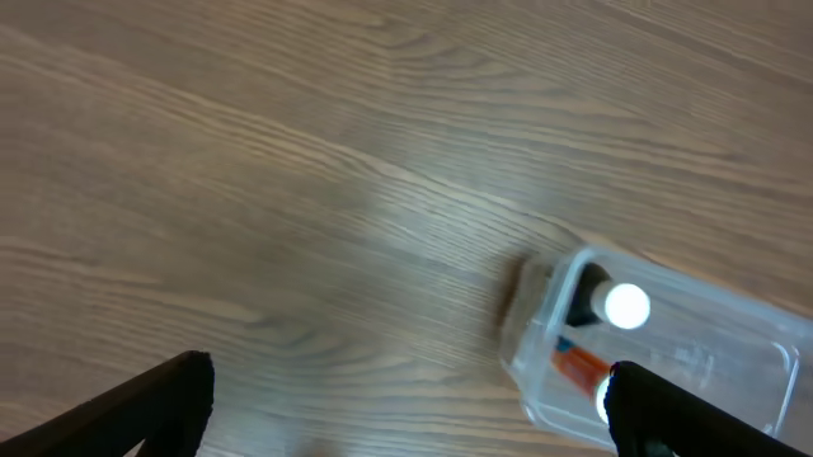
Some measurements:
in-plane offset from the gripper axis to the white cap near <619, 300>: 13.7 centimeters to the right, then 8.7 centimeters down.
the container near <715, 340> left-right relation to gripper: Right.
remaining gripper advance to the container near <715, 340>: 23.9 centimeters.
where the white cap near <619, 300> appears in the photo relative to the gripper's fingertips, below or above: Above.
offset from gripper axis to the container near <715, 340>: 29.8 centimeters to the right, then 19.9 centimeters down.
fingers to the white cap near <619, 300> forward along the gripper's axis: 15.0 centimeters.
